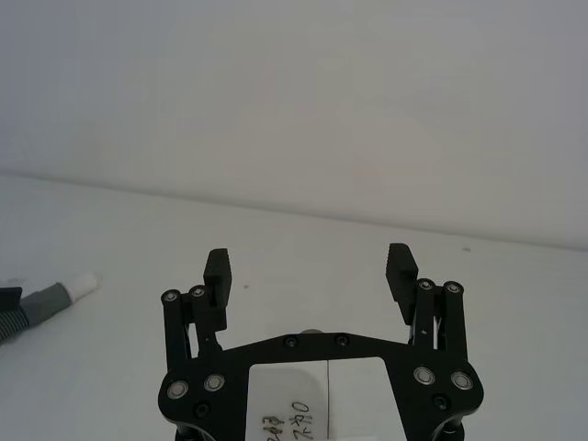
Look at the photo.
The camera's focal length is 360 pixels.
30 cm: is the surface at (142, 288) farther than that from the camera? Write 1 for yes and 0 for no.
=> 1
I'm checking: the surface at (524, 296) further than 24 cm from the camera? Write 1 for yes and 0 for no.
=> 1
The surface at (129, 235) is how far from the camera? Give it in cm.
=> 43.2 cm
